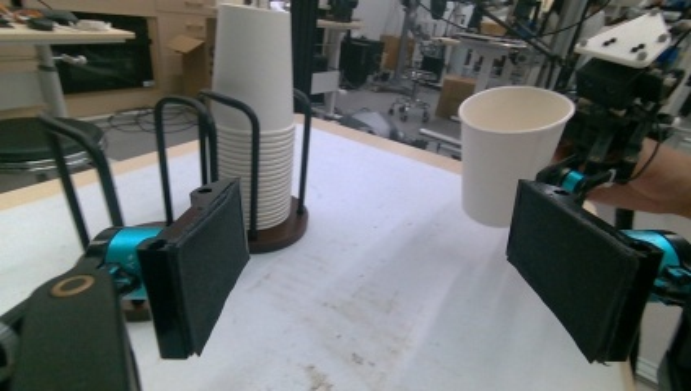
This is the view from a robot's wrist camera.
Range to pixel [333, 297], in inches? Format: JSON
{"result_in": 11.1}
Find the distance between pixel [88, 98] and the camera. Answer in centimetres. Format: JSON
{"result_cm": 223.3}
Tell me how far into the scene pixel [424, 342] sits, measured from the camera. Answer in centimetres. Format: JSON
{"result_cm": 25.3}
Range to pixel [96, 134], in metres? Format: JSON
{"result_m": 1.055}
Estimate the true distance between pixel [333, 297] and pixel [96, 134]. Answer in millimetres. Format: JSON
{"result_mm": 1102}
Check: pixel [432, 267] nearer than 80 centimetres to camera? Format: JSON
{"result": true}
